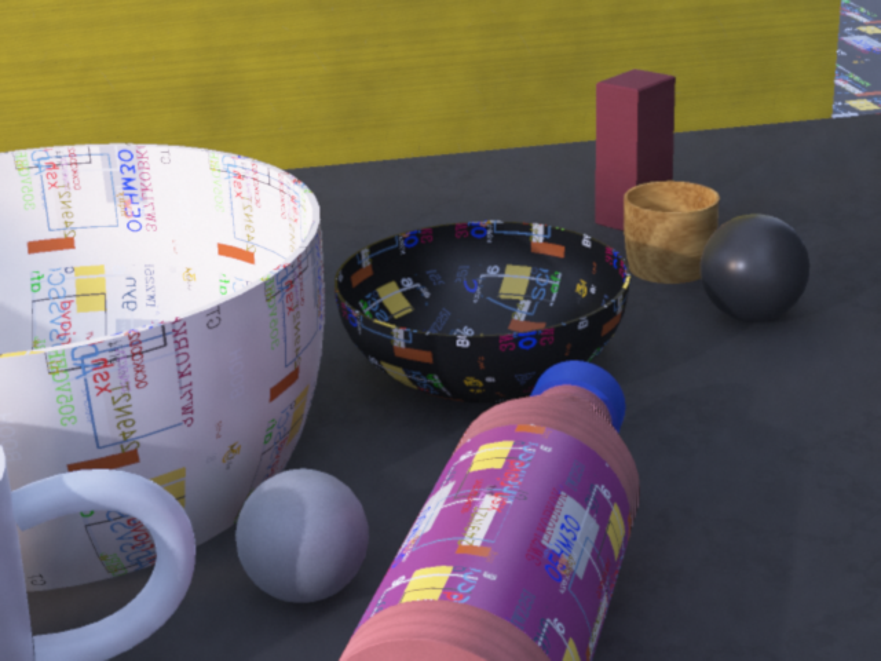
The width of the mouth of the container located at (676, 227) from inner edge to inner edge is 3.8 centimeters.
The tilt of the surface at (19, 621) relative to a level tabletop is 87 degrees.
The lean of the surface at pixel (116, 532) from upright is 20 degrees.
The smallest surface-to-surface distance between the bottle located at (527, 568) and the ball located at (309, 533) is 1.9 centimeters.
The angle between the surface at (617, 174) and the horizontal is 90 degrees.
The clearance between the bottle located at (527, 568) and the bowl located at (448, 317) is 2.1 centimeters.
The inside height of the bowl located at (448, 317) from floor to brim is 3.9 centimeters.
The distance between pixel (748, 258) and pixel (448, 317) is 11.9 centimeters.
